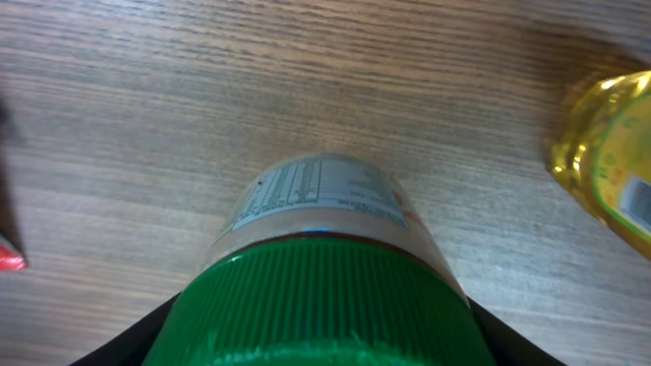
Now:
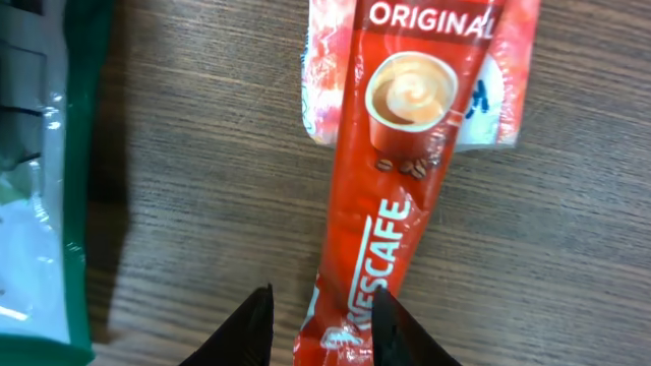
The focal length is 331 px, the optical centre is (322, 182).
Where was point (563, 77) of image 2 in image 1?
[23, 93]
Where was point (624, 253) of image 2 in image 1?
[127, 196]
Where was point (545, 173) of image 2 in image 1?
[51, 151]
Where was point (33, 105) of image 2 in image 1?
out of view
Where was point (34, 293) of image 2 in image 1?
out of view
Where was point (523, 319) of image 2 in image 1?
[95, 238]
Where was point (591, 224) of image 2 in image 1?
[97, 180]
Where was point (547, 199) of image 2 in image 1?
[62, 167]
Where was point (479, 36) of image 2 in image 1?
out of view
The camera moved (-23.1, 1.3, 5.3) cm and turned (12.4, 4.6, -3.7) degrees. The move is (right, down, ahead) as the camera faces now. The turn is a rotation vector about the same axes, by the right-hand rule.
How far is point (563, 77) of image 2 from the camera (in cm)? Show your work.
Match in image 1: (23, 93)
Lens distortion: small
Without the rotation = (23, 93) rotated by (-12.4, -4.6, 3.7) degrees = (-10, 142)
Shift in x = -10 - 563 = -573 px
Pixels from centre = -10 - 322 = -332 px
Depth = (focal length * move right - pixels from centre * move ahead) / shift = (331 * (-23.1) - (-332) * 5.3) / (-573) = (-7646.1 - (-1759.6)) / (-573) = -5886.5 / (-573) = 10.3 cm
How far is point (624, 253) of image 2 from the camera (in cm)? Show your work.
Match in image 1: (127, 196)
Lens distortion: small
Without the rotation = (127, 196) rotated by (-12.4, -4.6, 3.7) degrees = (80, 258)
Shift in x = 80 - 624 = -544 px
Pixels from centre = 80 - 322 = -242 px
Depth = (focal length * move right - pixels from centre * move ahead) / shift = (331 * (-23.1) - (-242) * 5.3) / (-544) = (-7646.1 - (-1282.6)) / (-544) = -6363.5 / (-544) = 11.7 cm
